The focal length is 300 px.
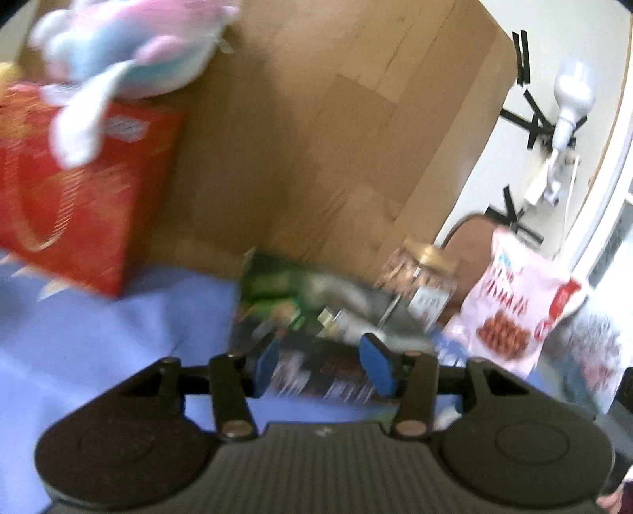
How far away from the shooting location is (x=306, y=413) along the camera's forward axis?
24.7 cm

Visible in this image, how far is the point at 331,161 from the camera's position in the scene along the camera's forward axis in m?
0.358

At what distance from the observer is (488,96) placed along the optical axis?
338 mm

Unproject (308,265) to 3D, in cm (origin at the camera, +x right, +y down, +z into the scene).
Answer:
(-1.8, -0.7, 33.7)

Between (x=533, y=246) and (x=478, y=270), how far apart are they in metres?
0.195

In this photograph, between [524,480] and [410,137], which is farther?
[410,137]

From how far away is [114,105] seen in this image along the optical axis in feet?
0.532

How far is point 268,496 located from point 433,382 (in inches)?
2.23

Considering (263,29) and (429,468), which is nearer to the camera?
(429,468)

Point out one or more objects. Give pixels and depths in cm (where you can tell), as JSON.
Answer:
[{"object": "gold lid", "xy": [430, 255], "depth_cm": 37.7}, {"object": "pastel plush toy", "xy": [131, 51]}, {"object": "large cardboard box", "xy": [336, 118], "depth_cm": 32.7}, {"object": "red box", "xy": [79, 206], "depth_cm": 19.2}, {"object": "blue cloth", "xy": [99, 348], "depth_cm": 18.9}, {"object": "pink snack bag", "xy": [510, 316], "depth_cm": 43.9}]

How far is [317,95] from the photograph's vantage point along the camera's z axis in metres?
0.307

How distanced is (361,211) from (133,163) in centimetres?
29.9

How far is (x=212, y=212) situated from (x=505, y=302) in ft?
1.593

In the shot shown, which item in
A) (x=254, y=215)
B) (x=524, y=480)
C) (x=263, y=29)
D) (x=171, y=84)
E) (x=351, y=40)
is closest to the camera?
(x=524, y=480)

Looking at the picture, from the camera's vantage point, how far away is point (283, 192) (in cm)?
36.9

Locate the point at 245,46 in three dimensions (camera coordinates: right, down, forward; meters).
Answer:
(-0.091, -0.260, 0.258)

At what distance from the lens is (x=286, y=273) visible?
33.0 centimetres

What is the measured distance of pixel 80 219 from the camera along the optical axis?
19.9cm
